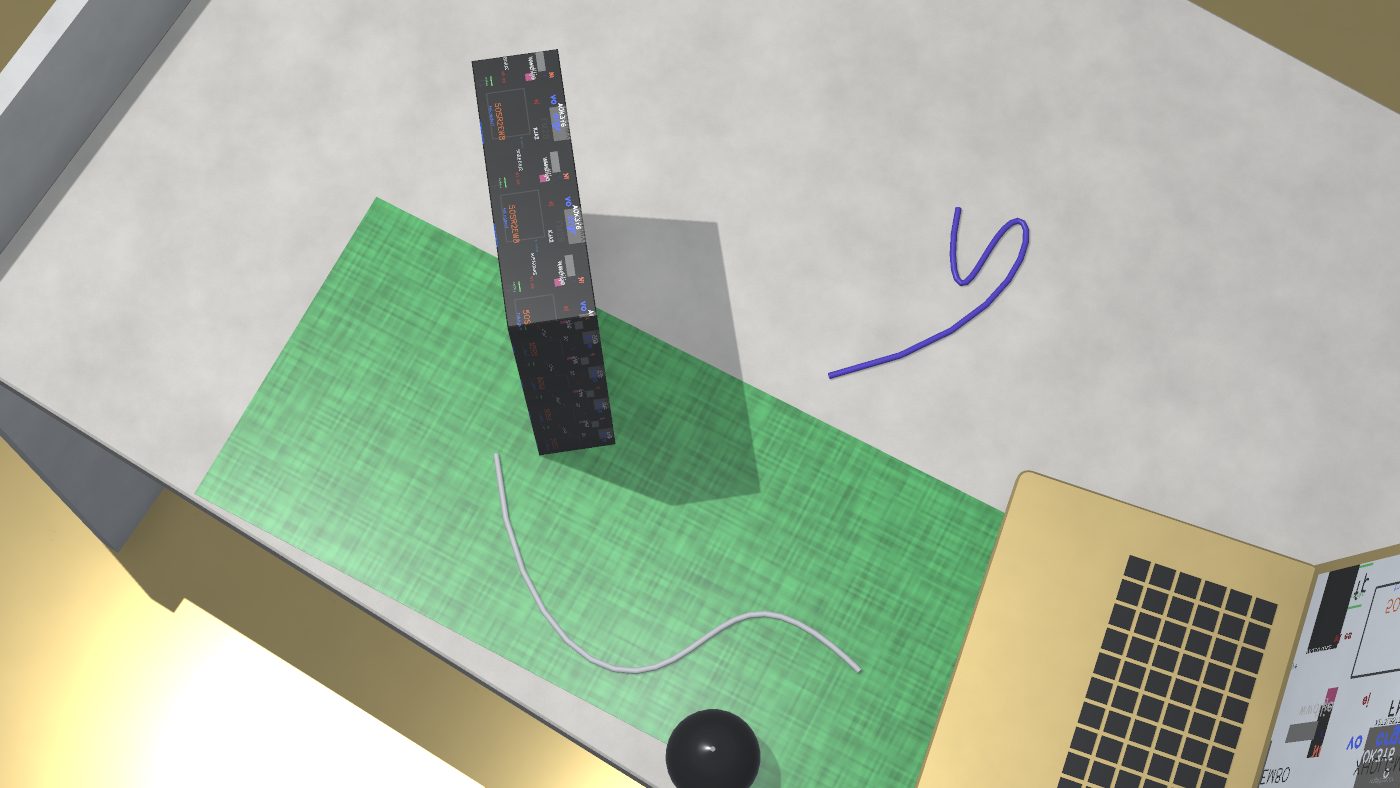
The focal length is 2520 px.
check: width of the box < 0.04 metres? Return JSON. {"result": false}
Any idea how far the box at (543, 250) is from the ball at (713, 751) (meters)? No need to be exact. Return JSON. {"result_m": 0.4}
